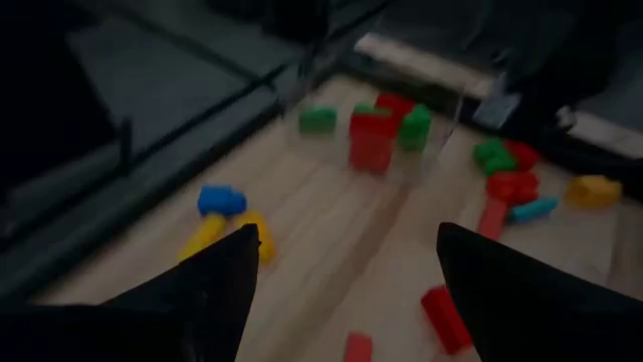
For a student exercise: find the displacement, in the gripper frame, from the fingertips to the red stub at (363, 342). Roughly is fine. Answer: My fingers reach the red stub at (363, 342) once I move 1 inch right, 8 inches down and 6 inches forward.
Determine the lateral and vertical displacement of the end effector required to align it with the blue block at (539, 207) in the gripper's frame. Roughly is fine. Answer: To line the gripper up with the blue block at (539, 207) in its own frame, it should move 11 inches right and 5 inches down.
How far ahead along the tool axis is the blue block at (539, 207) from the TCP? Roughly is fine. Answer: Only counting the approach direction, the blue block at (539, 207) is forward of the fingertip plane by 12 inches.
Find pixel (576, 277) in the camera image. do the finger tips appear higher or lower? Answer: In the camera image, the finger tips appear higher than pixel (576, 277).
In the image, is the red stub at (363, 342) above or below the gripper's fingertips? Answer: The red stub at (363, 342) appears below the gripper's fingertips in the image.
